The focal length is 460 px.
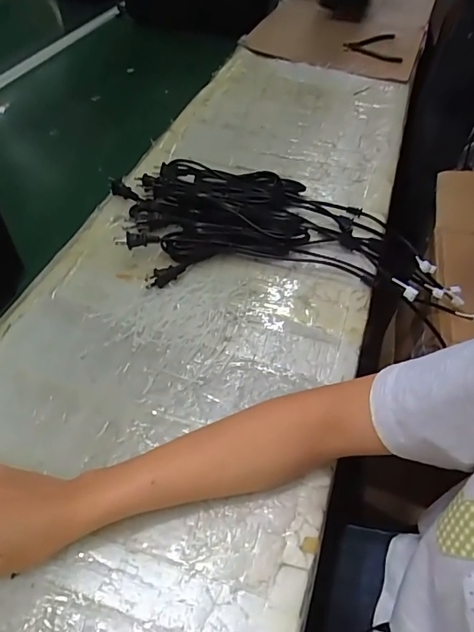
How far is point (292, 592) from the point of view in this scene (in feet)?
1.26

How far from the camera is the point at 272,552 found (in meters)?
0.40

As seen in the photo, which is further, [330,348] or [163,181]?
[163,181]

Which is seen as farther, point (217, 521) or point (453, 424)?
point (217, 521)

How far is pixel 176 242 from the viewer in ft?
2.04

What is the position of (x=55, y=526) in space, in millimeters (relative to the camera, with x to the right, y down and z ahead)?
(-147, 171, 375)

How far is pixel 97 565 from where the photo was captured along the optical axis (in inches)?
15.32

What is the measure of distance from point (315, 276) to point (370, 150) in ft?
1.15

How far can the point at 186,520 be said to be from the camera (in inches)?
16.32

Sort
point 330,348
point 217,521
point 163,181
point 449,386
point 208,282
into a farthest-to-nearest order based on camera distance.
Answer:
point 163,181, point 208,282, point 330,348, point 217,521, point 449,386

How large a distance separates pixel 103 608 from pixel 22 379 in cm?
24.5

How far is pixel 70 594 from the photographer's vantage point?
1.230ft

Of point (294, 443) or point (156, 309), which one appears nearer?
point (294, 443)

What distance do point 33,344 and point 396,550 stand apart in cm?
48.4

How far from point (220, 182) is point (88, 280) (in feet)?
0.85

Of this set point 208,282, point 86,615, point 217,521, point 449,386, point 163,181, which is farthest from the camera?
point 163,181

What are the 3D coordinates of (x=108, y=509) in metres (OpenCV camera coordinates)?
(-0.106, 0.160, 0.382)

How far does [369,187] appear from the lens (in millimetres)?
754

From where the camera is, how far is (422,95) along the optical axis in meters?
1.09

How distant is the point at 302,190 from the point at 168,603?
1.918ft

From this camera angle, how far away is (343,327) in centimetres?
57.0

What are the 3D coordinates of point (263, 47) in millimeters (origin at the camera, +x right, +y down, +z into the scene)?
(64, -652, 1120)

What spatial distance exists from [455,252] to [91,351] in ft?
2.04
